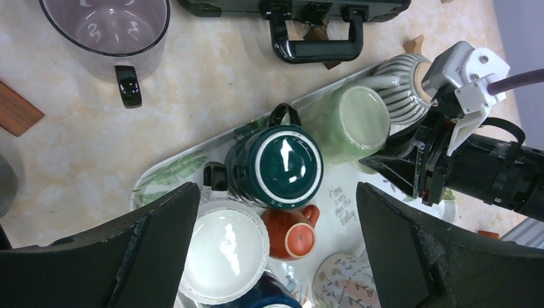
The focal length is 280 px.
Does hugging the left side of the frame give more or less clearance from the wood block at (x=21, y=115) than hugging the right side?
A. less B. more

A.

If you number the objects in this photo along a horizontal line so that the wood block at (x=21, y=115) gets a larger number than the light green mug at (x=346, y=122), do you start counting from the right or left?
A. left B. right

B.

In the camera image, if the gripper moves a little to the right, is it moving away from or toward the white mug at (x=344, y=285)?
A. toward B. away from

A.

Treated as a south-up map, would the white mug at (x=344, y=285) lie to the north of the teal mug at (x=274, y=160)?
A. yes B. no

A.

